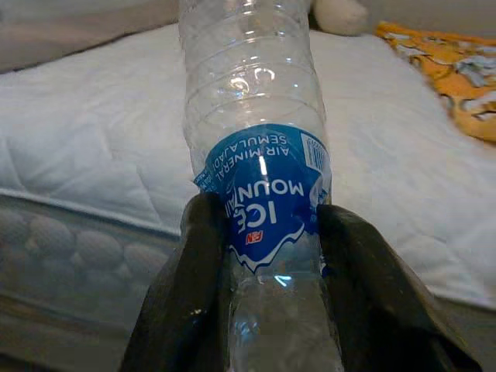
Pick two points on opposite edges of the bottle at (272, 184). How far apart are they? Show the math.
True size ≈ 4.3 cm
Edge pixels: (200, 189), (330, 181)
Size in pixels = sqrt((330 - 200)^2 + (189 - 181)^2) = 130 px
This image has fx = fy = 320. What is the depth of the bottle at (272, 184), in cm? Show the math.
Depth = focal length * true size / size in pixels = 320 * 4.3 / 130 = 10.6 cm
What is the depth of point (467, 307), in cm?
34.7
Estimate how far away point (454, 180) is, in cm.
42.0
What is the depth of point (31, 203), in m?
0.425
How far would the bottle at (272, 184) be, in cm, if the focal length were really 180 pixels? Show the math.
Depth = focal length * true size / size in pixels = 180 * 4.3 / 130 = 6.0 cm
